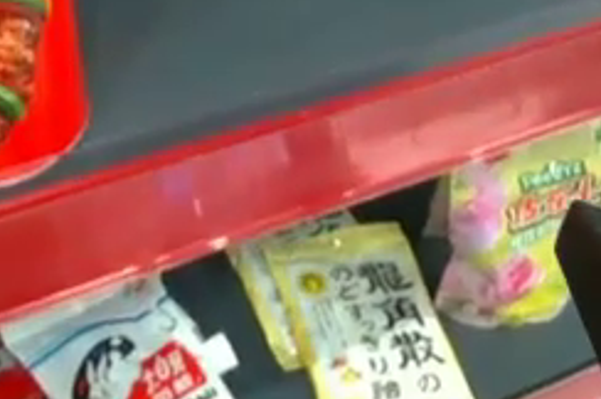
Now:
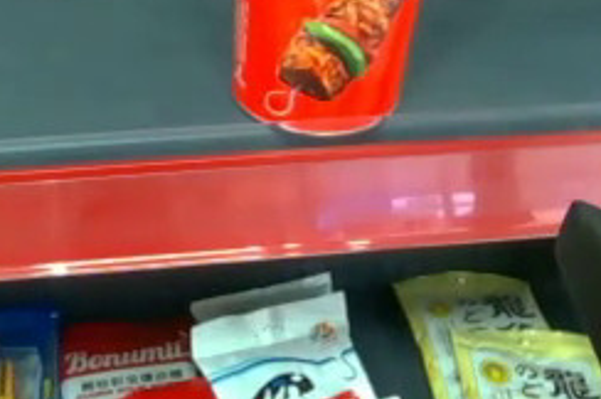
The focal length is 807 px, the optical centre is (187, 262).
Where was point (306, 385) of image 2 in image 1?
[127, 346]
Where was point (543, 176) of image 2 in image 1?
[261, 171]
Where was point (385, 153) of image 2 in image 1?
[78, 193]
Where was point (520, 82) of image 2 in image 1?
[225, 59]
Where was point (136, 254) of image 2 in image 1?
out of view
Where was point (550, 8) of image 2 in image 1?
out of view
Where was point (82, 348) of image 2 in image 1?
out of view
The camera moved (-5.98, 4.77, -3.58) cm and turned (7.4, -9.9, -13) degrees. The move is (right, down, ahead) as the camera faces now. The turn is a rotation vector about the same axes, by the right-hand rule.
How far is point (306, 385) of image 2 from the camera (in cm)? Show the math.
Match in image 1: (127, 346)
Lens distortion: small
Without the rotation = (127, 346) rotated by (-7.4, 9.9, 13) degrees = (236, 453)
Shift in x = 236 - 306 = -70 px
Pixels from centre = 236 - 187 = 49 px
Depth = (focal length × move right - pixels from centre × move ahead) / shift = (807 × (-5.98) - 49 × (-3.58)) / (-70) = (-4825.86 - (-175.42)) / (-70) = -4650.44 / (-70) = 66.4 cm
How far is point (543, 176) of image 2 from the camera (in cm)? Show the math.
Match in image 1: (261, 171)
Lens distortion: small
Without the rotation = (261, 171) rotated by (-7.4, 9.9, 13) degrees = (411, 309)
Shift in y = 309 - 176 = 133 px
Pixels from centre = 309 - 262 = 47 px
Depth = (focal length × move down - pixels from centre × move ahead) / shift = (807 × 4.77 - 47 × (-3.58)) / 133 = (3849.39 - (-168.26)) / 133 = 4017.65 / 133 = 30.2 cm
